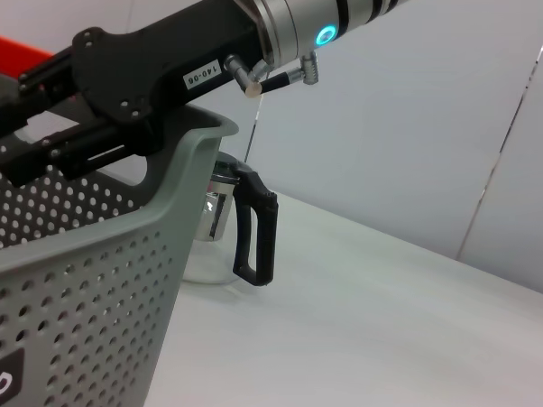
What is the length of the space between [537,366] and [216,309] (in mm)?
348

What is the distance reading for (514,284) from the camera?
2.737ft

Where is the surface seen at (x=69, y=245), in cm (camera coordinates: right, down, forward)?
(-7.2, 1.5, 19.7)

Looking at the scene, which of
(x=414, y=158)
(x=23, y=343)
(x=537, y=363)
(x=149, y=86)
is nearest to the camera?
(x=23, y=343)

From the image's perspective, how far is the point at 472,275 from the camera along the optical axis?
814mm

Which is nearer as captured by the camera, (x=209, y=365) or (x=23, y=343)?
(x=23, y=343)

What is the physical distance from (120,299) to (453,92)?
2.305 feet

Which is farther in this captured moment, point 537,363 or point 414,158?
point 414,158

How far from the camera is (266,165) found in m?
0.955

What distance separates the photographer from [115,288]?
0.820 ft

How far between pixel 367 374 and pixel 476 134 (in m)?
0.498

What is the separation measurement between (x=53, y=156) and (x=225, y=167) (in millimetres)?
236

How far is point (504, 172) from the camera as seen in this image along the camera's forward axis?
0.841 metres

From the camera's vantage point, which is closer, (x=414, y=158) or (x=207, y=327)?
(x=207, y=327)

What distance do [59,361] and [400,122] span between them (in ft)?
2.387

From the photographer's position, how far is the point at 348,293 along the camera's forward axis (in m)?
0.624

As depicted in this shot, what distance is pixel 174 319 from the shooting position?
471 mm

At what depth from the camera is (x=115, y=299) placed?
25.3cm

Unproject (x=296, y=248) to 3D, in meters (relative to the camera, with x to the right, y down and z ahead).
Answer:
(0.033, 0.059, 0.718)

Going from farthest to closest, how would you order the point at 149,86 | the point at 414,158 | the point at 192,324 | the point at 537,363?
1. the point at 414,158
2. the point at 537,363
3. the point at 192,324
4. the point at 149,86

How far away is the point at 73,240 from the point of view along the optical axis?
0.201 meters

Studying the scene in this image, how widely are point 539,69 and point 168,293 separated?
69.6 centimetres

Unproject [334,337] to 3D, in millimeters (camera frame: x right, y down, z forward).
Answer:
(59, 127, 519)
